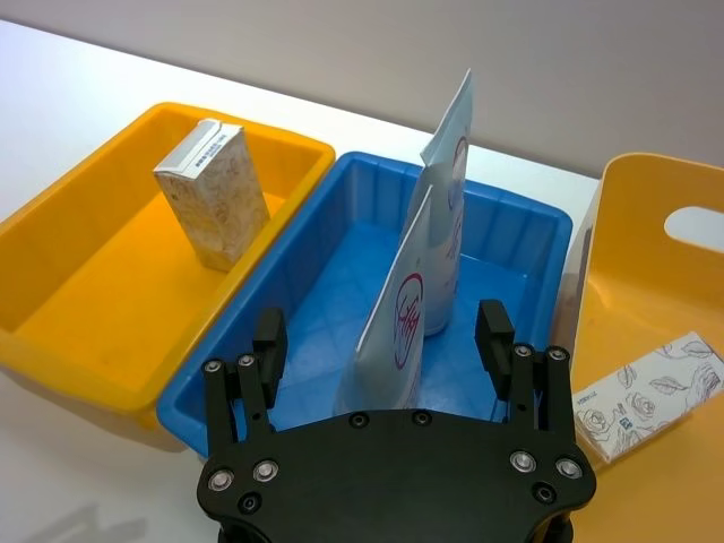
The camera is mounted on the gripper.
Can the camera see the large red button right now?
No.
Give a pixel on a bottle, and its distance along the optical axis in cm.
This image doesn't seem to have a bottle in it.
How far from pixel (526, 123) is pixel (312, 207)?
23.7 cm.
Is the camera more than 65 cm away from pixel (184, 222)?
No.
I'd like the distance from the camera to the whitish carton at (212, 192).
28.1 cm.
